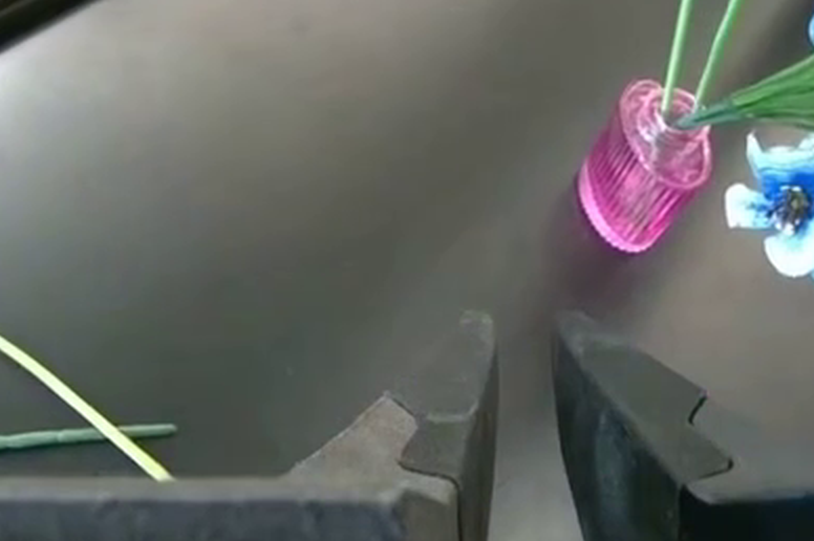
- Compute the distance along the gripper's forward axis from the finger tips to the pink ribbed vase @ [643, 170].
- 22.1 cm
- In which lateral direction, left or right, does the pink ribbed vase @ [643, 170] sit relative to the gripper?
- right
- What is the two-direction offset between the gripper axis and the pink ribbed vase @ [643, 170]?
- 7.5 cm to the right, 3.4 cm down
